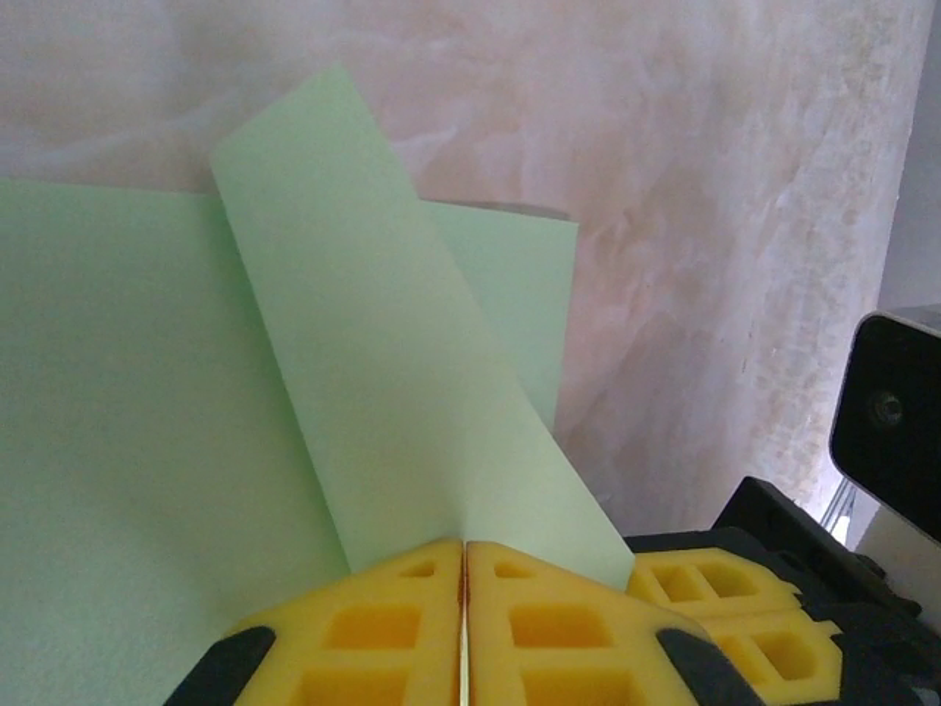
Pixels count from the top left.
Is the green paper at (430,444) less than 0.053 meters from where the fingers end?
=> Yep
